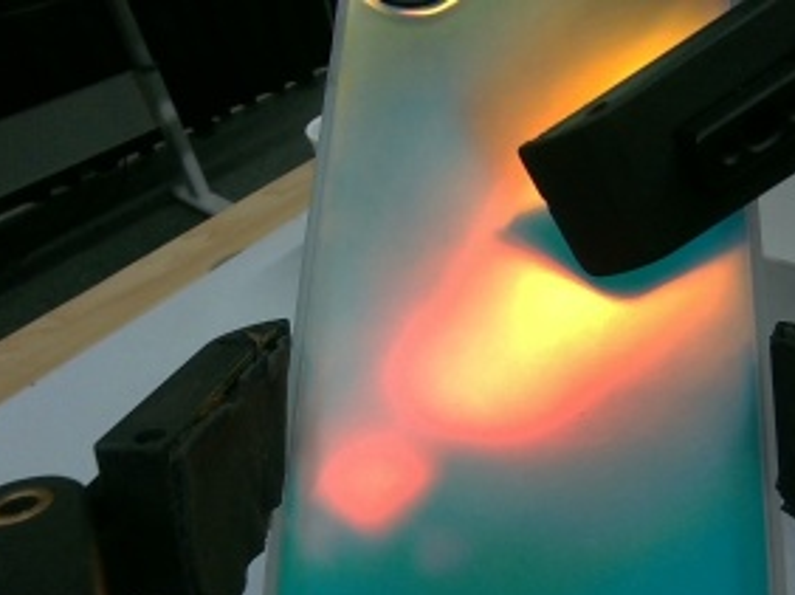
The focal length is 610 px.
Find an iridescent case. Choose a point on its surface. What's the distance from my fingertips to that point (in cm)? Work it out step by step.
Where the fingertips would meet: pixel (523, 379), depth ≈ 11.4 cm
Iridescent case: pixel (522, 531), depth ≈ 8.5 cm
Ahead = object depth − fingertip depth = 8.5 − 11.4 = -2.9 cm
Right of the fingertips ≈ -0.2 cm
Down from the fingertips ≈ 1.9 cm
Straight-line distance = √(ahead² + right² + down²) = √((-2.9)² + (-0.2)² + 1.9²) = 3.5 cm
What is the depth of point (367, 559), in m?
0.084
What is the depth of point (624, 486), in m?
0.085
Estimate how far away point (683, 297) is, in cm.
8.9
